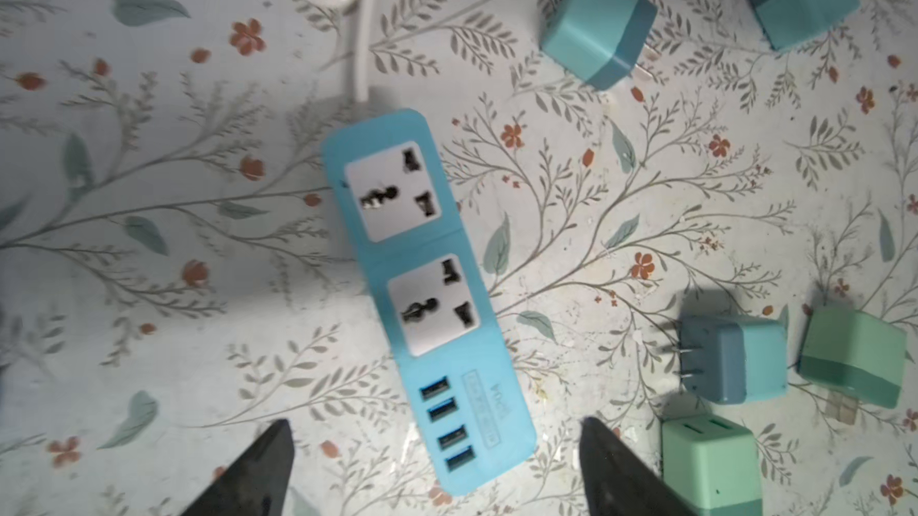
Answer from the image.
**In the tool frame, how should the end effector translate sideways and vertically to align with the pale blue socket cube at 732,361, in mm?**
The gripper should go 159 mm to the right and 49 mm down.

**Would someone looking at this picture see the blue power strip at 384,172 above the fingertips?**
Yes.

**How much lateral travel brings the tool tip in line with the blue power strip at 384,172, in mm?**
From here, 20 mm to the left.

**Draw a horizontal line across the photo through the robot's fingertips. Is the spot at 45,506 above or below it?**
In the photo, the spot at 45,506 is below the robot's fingertips.

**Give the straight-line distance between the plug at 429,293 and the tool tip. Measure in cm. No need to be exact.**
The plug at 429,293 is 7 cm away.

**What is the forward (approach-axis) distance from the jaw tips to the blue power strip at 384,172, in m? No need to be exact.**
Looks like 0.09 m.

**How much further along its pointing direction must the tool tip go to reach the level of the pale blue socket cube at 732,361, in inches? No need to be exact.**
Approx. 3 in.

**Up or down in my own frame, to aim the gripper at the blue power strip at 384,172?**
In the gripper frame, pointing straight at the blue power strip at 384,172 requires the gripper to move up.

